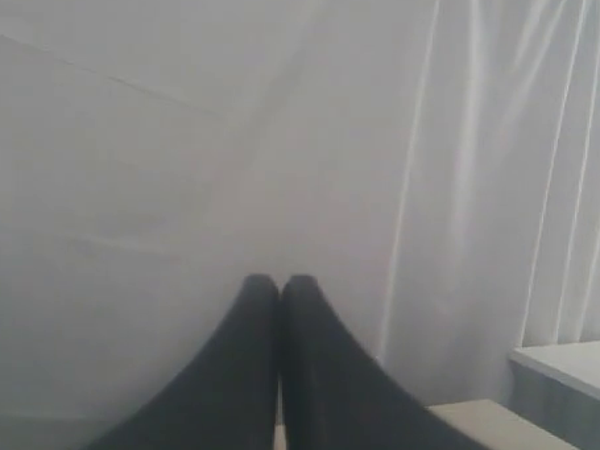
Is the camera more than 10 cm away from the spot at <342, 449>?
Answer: nope
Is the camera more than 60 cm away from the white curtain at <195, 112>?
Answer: yep
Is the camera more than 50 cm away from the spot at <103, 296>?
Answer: yep
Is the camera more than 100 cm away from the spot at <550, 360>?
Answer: yep
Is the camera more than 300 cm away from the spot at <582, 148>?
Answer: nope
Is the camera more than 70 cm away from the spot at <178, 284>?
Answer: yep
